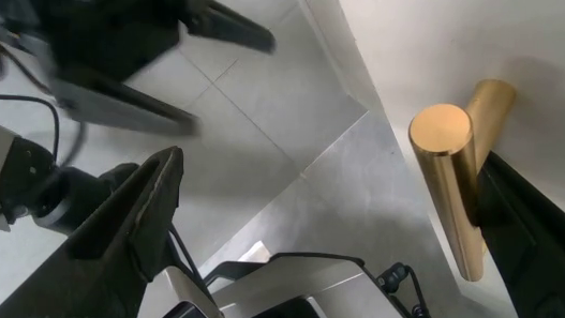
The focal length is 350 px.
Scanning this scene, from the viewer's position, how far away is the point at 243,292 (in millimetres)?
653

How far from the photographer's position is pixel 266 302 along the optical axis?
63.4 centimetres

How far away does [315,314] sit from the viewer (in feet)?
2.049

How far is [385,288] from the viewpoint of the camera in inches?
24.63

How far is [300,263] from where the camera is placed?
0.667 metres

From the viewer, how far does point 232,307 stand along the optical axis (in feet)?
2.086
